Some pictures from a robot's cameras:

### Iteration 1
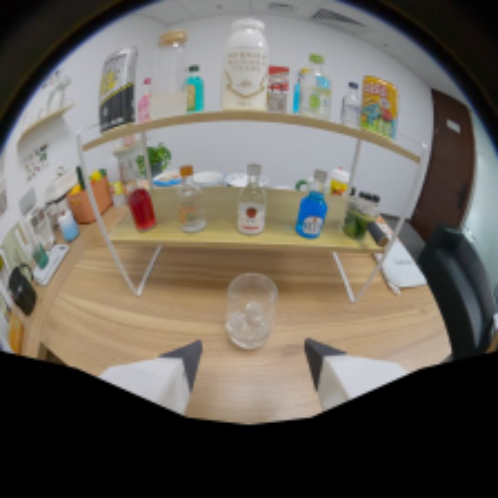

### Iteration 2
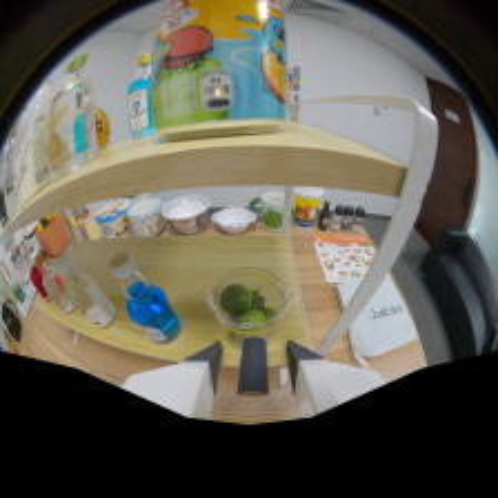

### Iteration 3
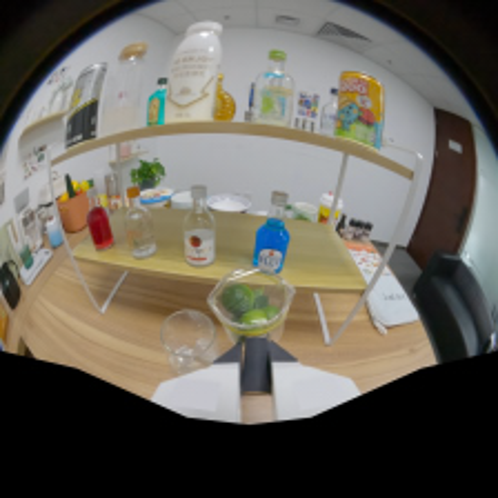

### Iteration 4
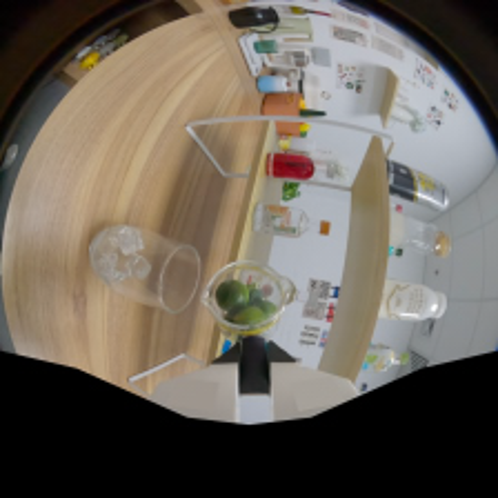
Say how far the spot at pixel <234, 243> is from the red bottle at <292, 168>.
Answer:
0.133 metres.
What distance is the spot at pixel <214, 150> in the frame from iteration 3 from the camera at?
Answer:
1.762 metres.
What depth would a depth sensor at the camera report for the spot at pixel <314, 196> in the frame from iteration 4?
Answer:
2.064 metres.
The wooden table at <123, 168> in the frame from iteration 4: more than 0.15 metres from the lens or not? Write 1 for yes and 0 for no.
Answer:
1
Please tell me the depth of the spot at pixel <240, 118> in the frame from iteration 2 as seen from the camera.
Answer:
0.050 metres.
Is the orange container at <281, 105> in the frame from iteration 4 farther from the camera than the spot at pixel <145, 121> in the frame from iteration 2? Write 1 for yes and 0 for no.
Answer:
1
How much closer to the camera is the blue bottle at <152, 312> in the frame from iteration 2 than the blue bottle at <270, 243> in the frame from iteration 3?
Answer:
0.080 metres.
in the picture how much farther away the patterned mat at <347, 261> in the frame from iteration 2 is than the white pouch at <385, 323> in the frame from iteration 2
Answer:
0.172 metres.
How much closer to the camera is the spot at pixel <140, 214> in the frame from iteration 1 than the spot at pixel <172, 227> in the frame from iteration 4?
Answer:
0.068 metres.
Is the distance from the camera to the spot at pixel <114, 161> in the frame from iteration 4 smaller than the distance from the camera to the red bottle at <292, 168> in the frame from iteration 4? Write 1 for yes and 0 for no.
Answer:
1
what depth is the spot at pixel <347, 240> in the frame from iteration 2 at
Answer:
0.546 metres.
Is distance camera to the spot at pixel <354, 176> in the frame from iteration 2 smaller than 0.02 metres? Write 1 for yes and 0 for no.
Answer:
0
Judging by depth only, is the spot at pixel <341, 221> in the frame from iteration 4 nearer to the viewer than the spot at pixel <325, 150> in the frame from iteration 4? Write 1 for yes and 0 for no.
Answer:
0
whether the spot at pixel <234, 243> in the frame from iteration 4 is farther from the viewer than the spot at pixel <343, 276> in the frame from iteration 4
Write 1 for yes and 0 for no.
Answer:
0
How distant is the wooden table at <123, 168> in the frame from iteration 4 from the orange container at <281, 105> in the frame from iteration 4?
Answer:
0.655 metres.
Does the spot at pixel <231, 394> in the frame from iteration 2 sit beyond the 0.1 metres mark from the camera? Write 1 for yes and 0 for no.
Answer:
1
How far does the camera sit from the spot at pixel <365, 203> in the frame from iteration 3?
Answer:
1.996 metres.
